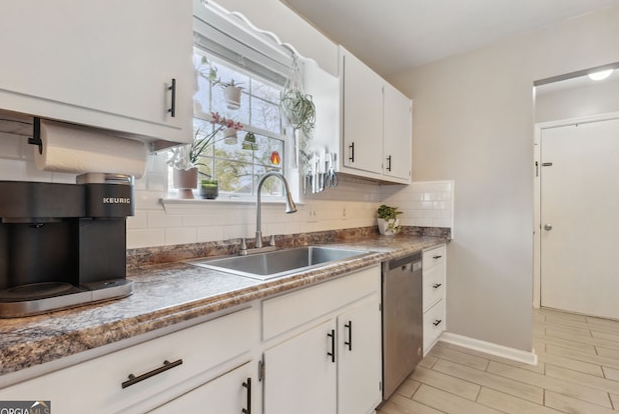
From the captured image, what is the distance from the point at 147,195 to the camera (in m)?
1.33

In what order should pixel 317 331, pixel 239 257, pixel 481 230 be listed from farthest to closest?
pixel 481 230, pixel 239 257, pixel 317 331

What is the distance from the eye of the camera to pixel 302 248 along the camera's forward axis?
1.97m

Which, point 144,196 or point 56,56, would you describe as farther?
point 144,196

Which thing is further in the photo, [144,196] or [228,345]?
[144,196]

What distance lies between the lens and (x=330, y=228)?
7.88 ft

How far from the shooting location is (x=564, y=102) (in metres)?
3.48

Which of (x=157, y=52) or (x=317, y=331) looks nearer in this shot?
(x=157, y=52)

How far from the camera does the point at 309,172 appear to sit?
6.94ft

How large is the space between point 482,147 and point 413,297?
1.46m

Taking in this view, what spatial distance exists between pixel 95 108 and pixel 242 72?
3.99 feet

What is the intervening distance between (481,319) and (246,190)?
7.21 feet

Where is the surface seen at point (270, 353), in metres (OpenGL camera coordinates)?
(-0.14, -0.50, -1.04)

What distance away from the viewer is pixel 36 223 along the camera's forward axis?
772 mm

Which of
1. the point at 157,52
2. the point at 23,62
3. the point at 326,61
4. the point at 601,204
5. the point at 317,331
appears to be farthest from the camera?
the point at 601,204

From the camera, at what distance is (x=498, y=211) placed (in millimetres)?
2496

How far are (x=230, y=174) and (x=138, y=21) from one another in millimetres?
964

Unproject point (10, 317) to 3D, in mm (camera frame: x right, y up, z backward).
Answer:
(-651, -240, -655)

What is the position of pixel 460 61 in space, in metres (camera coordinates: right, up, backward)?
(1.33, 1.28, -2.70)

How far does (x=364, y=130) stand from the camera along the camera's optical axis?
86.5 inches

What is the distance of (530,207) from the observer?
7.75 ft

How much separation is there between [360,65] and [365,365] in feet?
6.24

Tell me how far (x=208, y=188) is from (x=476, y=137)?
2259 millimetres
